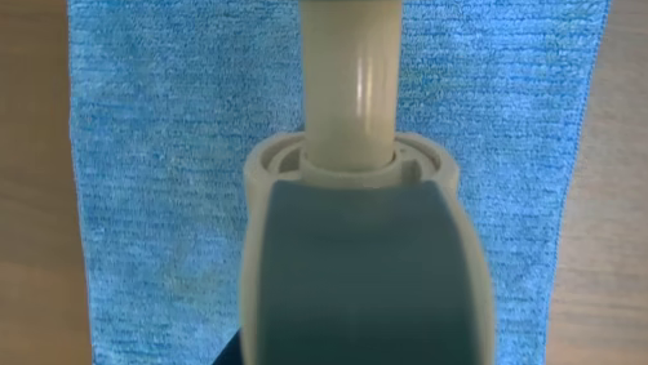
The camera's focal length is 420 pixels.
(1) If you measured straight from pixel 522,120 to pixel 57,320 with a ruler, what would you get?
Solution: 325 millimetres.
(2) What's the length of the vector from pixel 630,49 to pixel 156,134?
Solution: 264 millimetres.
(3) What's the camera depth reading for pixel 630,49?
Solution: 208 millimetres.
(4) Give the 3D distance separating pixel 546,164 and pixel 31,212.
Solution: 319 millimetres.
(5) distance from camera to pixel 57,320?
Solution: 293 millimetres.
